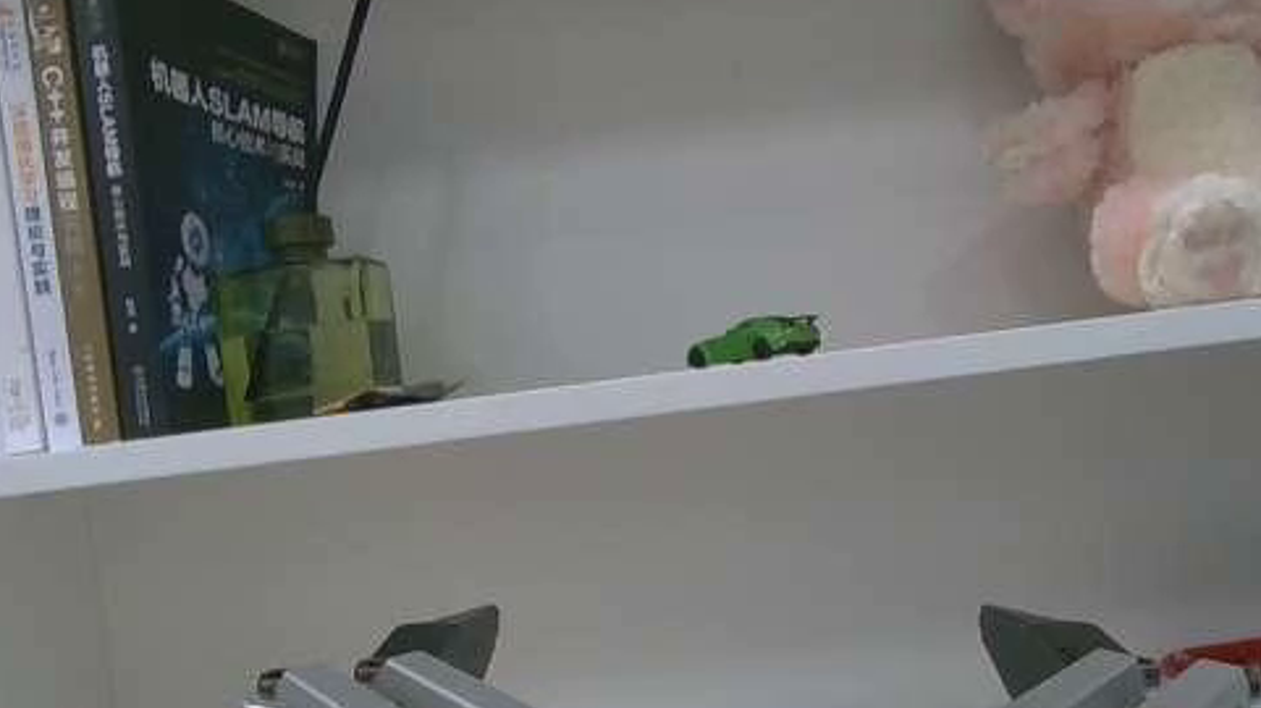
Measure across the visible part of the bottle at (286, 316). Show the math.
Physical size ≈ 9.5 cm
Opposite edges: (222, 325), (391, 303)
Size in the image = sqrt((391 - 222)^2 + (325 - 303)^2) = 170 px
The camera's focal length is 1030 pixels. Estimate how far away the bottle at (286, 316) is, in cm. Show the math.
Distance from the camera = focal length * physical size / size in the image = 1030 * 9.5 / 170 = 57.6 cm
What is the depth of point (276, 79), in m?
0.661
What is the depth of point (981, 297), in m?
0.704
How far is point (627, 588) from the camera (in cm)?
71.3
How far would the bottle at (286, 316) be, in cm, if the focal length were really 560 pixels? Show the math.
Distance from the camera = focal length * physical size / size in the image = 560 * 9.5 / 170 = 31.3 cm
